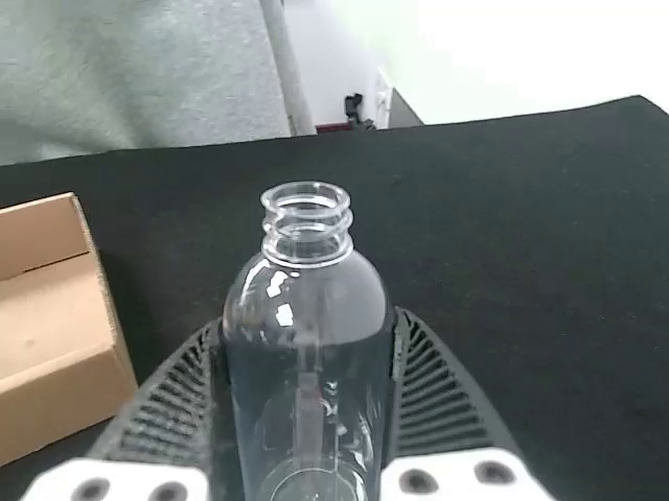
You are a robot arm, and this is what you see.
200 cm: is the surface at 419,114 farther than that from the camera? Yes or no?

no

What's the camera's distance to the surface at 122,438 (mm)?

Looks like 86 mm.

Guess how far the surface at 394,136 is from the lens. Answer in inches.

17.4 in.

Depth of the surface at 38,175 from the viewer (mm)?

430 mm.

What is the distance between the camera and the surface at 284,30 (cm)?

About 48.9 cm.

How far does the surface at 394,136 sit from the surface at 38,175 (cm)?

My estimate is 32.6 cm.

